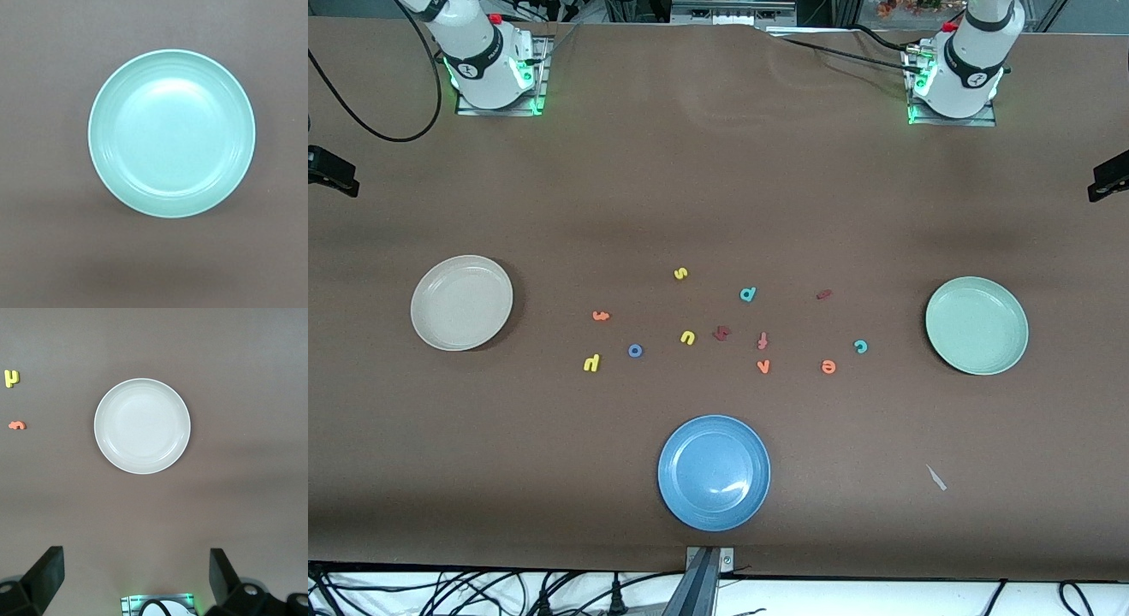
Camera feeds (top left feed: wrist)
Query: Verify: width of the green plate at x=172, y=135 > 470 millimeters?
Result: No
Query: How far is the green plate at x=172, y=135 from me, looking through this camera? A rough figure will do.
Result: It's roughly 54 centimeters from the lens.
